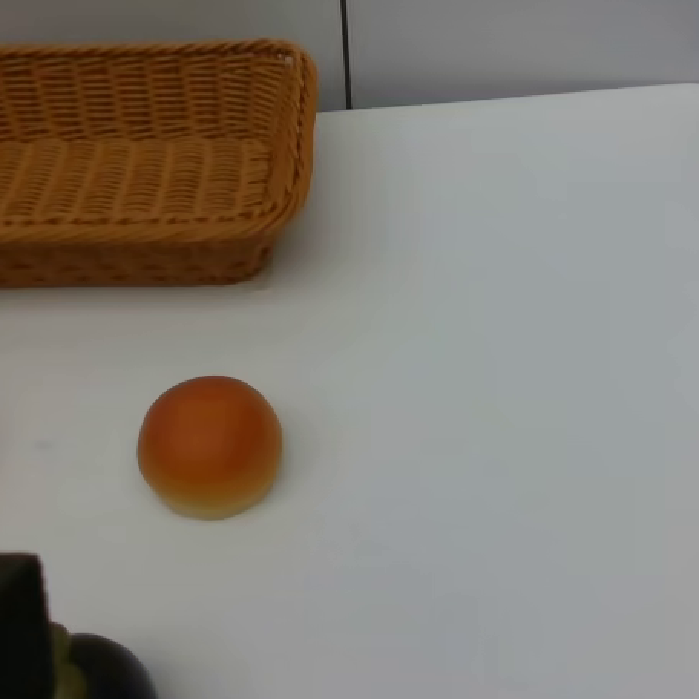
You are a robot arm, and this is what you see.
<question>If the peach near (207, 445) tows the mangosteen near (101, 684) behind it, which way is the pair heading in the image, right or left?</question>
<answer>right</answer>
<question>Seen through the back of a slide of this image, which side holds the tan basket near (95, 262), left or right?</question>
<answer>right</answer>
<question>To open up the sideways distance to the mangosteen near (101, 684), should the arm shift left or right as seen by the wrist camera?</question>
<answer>right</answer>
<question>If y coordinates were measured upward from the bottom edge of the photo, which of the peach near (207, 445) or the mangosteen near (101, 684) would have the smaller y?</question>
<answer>the mangosteen</answer>
